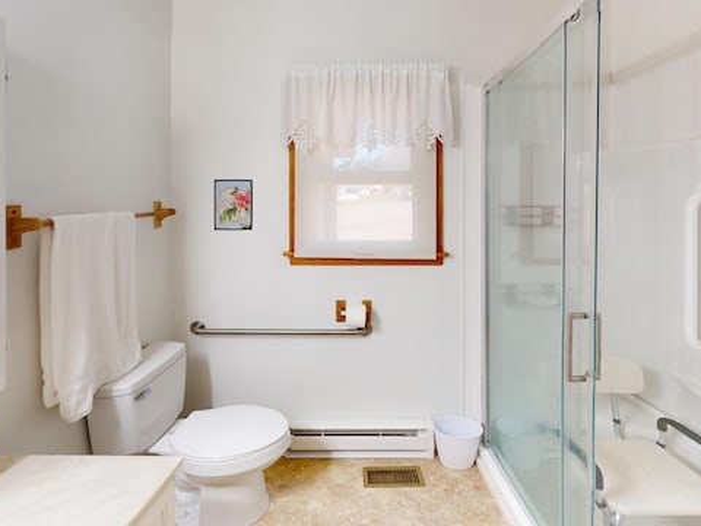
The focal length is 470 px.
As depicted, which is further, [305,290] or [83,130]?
[305,290]

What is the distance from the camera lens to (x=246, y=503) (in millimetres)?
1930

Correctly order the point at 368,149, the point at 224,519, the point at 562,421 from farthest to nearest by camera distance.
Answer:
the point at 368,149 → the point at 224,519 → the point at 562,421

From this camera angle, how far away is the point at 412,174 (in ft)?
8.04

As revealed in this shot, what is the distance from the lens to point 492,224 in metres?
2.33

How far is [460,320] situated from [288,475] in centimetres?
118

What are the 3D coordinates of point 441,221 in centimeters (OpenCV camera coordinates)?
(49, -22, 248)

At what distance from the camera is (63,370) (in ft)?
5.29

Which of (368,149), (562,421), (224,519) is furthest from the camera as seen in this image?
(368,149)

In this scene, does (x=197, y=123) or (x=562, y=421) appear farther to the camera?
(x=197, y=123)

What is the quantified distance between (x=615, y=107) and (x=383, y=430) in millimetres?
1948

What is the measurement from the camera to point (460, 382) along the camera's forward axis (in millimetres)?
2519

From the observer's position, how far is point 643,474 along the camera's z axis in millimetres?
1593

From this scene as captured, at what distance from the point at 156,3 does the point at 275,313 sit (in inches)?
65.9

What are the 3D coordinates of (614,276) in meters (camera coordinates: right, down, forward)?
(1.19, 0.06, 2.07)

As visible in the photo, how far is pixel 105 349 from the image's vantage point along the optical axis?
1.78 meters

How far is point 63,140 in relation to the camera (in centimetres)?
171

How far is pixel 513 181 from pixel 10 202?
1873 millimetres

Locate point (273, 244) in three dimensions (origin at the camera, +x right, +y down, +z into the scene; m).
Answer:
(-0.41, -0.10, 2.53)

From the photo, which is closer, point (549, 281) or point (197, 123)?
point (549, 281)

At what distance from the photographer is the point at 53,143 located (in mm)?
1658

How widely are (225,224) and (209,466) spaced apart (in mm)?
1256

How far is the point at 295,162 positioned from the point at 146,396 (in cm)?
132
